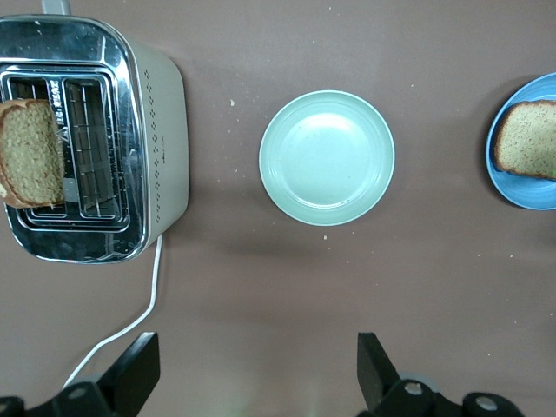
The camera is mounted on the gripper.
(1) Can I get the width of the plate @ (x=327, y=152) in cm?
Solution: 19.8
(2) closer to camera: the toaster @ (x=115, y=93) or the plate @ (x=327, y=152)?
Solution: toaster
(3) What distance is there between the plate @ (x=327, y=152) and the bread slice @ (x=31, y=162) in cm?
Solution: 36.6
